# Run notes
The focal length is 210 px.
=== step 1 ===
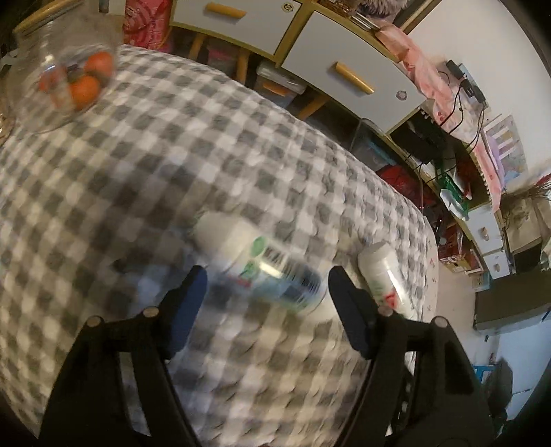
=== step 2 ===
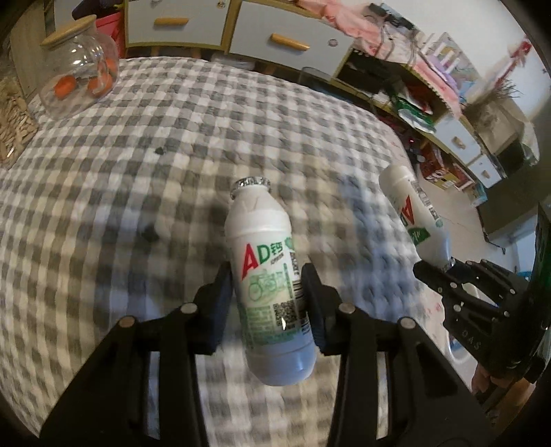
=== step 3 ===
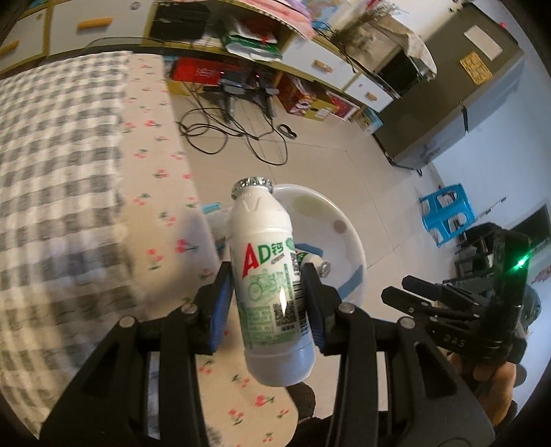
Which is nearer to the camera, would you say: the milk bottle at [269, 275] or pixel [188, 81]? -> the milk bottle at [269, 275]
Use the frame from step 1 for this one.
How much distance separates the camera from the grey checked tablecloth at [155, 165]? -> 143 mm
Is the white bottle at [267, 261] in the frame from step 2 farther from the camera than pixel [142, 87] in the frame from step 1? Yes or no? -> no
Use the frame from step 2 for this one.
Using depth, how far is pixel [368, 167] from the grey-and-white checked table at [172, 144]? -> 248 mm
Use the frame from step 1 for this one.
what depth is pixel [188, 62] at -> 194 mm
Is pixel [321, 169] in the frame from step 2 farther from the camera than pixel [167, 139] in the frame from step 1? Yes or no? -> yes
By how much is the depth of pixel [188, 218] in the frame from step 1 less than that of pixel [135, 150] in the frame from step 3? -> 36 mm
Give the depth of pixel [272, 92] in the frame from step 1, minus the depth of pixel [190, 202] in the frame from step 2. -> 423 mm
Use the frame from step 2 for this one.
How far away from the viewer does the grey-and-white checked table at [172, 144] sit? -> 191 mm
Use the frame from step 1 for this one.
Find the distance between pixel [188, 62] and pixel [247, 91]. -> 88 mm
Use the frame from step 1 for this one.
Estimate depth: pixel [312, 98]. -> 592 mm
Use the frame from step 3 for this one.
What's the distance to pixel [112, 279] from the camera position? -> 120 mm
